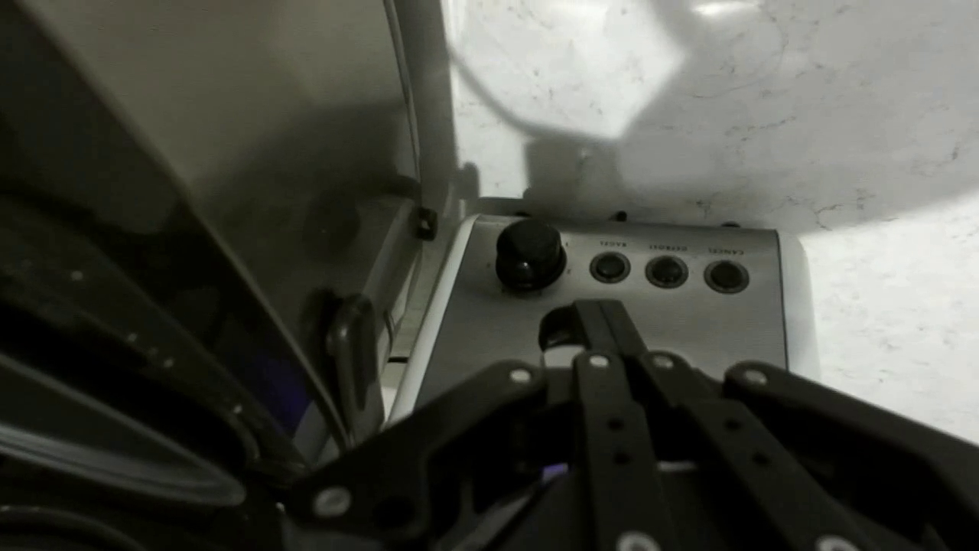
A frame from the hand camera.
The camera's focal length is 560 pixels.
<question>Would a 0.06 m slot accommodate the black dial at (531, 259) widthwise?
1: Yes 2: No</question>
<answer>1</answer>
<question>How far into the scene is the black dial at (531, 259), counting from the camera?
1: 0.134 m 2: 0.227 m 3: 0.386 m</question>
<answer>2</answer>
